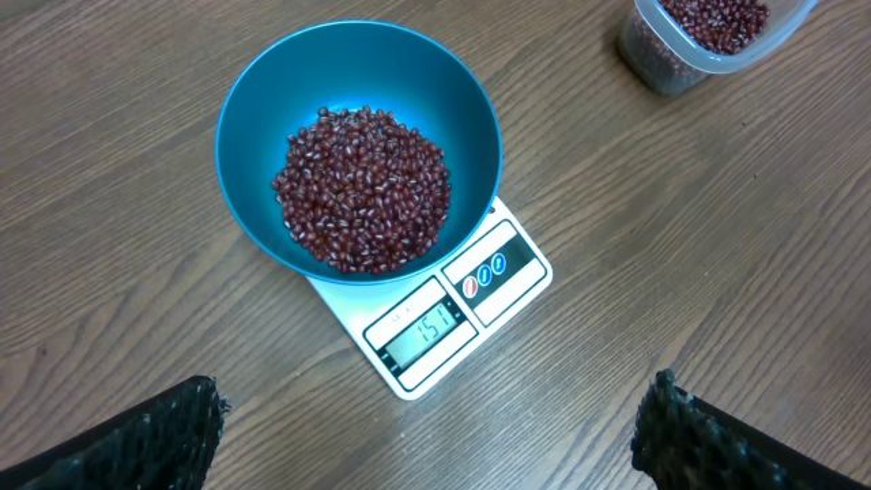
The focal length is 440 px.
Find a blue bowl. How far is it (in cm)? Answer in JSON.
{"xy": [349, 63], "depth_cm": 30.2}
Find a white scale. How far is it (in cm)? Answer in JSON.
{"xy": [422, 319], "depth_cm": 32.2}
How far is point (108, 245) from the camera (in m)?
0.327
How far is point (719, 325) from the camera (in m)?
0.370
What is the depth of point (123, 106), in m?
0.353
